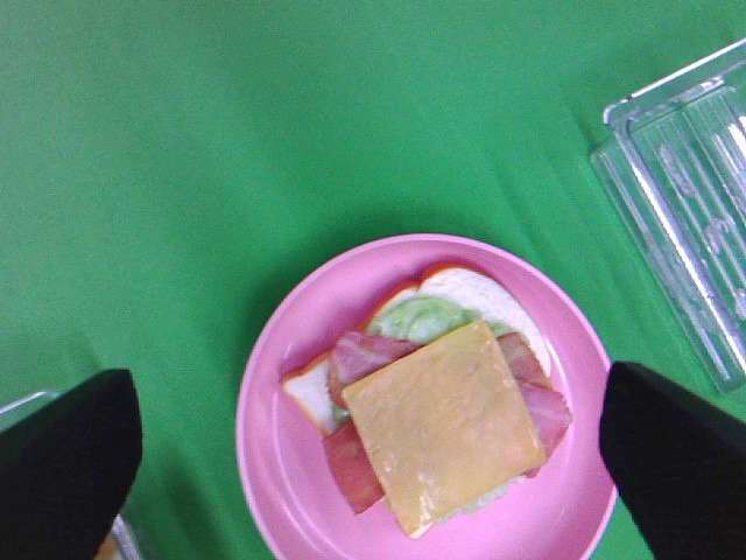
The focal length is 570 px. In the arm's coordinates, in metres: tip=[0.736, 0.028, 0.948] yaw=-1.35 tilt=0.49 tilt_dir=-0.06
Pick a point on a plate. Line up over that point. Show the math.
Plate: pixel (553, 516)
Going straight down, the gripper lands at: (309, 348)
Offset right in the picture ≈ 0.138 m
Offset up in the picture ≈ -0.092 m
Picture right, in the arm's axes = (cos(yaw), sin(yaw)) = (cos(-1.35), sin(-1.35)) = (0.219, -0.976)
Picture up, in the arm's axes = (-sin(yaw), cos(yaw)) = (0.976, 0.219)
Move = offset right × picture right + offset up × picture up = 0.138 × (0.219, -0.976) + (-0.092) × (0.976, 0.219) = (-0.060, -0.155) m
Target = tip + move = (0.736, 0.028) + (-0.060, -0.155) = (0.676, -0.127) m
Distance to move = √((-0.060)² + (-0.155)²) = 0.166 m
Lined up to begin with (within 0.02 m)? 0.166 ≥ 0.02, so no
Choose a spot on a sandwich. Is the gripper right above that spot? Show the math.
Sandwich: pixel (434, 405)
Going straight down, the gripper lands at: (309, 348)
Offset right in the picture ≈ 0.064 m
Offset up in the picture ≈ -0.028 m
Picture right, in the arm's axes = (cos(yaw), sin(yaw)) = (cos(-1.35), sin(-1.35)) = (0.219, -0.976)
Picture up, in the arm's axes = (-sin(yaw), cos(yaw)) = (0.976, 0.219)
Move = offset right × picture right + offset up × picture up = 0.064 × (0.219, -0.976) + (-0.028) × (0.976, 0.219) = (-0.013, -0.069) m
Target = tip + move = (0.736, 0.028) + (-0.013, -0.069) = (0.723, -0.041) m
Distance to move = √((-0.013)² + (-0.069)²) = 0.070 m
Lined up (within 0.02 m)? 0.070 ≥ 0.02, so no
